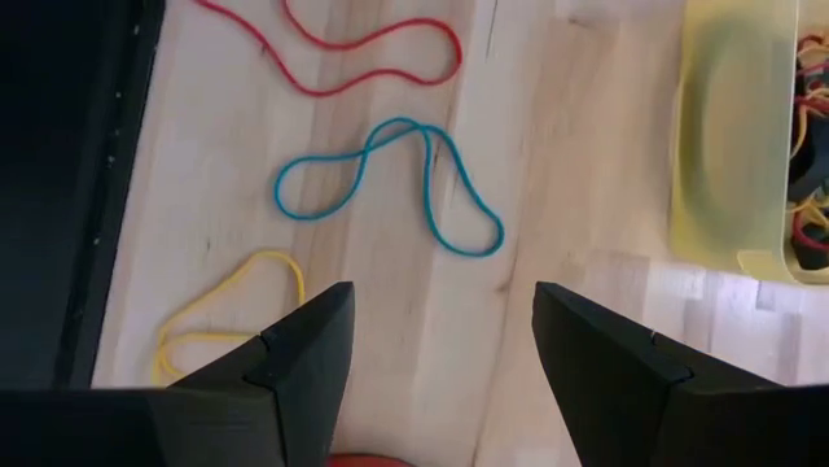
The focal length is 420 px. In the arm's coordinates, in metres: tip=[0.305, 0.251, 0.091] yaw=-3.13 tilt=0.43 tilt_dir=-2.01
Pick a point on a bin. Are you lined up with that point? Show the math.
Bin: at (738, 143)
Going straight down, the gripper lands at: (395, 276)
Offset right in the image: about 0.175 m
Offset up in the image: about 0.068 m
Image right, in the arm's axes = (cos(yaw), sin(yaw)) = (cos(-3.13), sin(-3.13)) = (-1.000, -0.012)
Image up, in the arm's axes = (-sin(yaw), cos(yaw)) = (0.012, -1.000)
Move = offset right * image right + offset up * image up = 0.175 * (-1.000, -0.012) + 0.068 * (0.012, -1.000) = (-0.174, -0.070) m
Target = tip + move = (0.305, 0.251) + (-0.174, -0.070) = (0.131, 0.181) m
Length of the move = sqrt((-0.174)^2 + (-0.070)^2) = 0.188 m
Lined up (within 0.02 m)? 0.188 >= 0.02, so no
